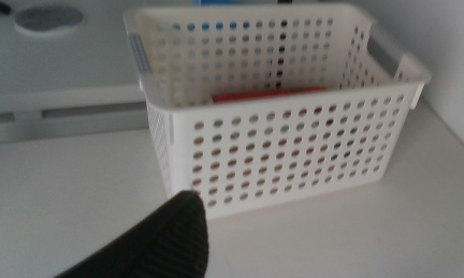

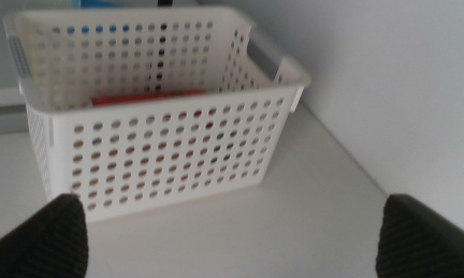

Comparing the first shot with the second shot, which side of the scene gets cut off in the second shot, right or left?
left
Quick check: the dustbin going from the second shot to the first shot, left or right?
right
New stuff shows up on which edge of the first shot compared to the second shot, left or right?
left
